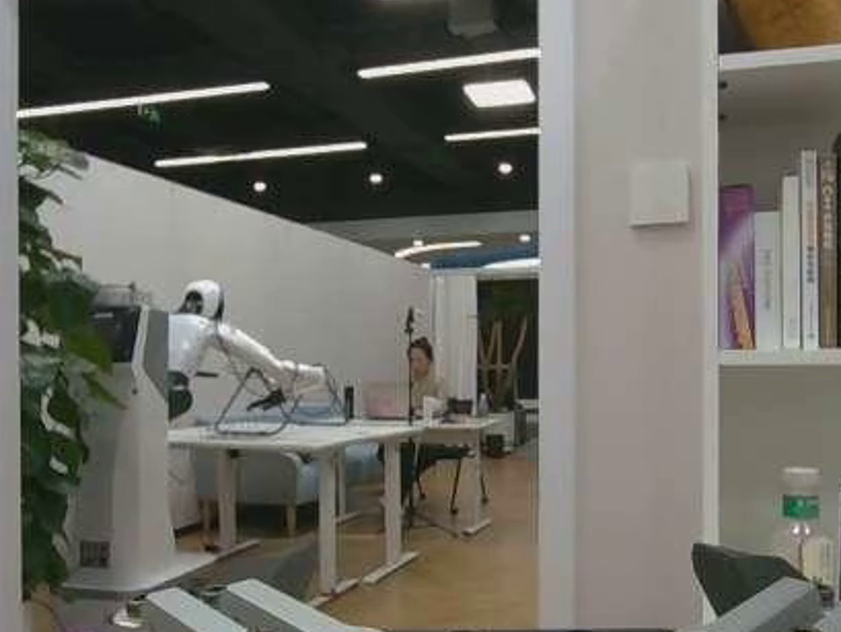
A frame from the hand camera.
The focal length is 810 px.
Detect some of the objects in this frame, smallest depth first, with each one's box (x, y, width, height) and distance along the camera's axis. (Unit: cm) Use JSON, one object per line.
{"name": "clear plastic bottle", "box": [771, 467, 66, 122], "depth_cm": 93.0}
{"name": "book", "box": [818, 154, 21, 194], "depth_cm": 95.1}
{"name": "book", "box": [798, 150, 22, 200], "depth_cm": 95.4}
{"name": "book", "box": [779, 175, 23, 175], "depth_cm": 96.3}
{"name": "book", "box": [755, 210, 28, 140], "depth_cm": 97.8}
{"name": "book", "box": [718, 185, 37, 165], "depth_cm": 98.7}
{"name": "white light switch", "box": [629, 161, 62, 65], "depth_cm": 118.8}
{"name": "green leafy plant", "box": [19, 132, 100, 467], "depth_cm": 225.6}
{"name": "white table", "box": [169, 422, 255, 179], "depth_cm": 349.1}
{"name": "white table", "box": [374, 416, 128, 121], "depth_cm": 478.5}
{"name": "gray sofa", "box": [191, 445, 191, 88], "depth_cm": 482.2}
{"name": "silver laptop", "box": [362, 381, 45, 39], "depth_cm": 508.3}

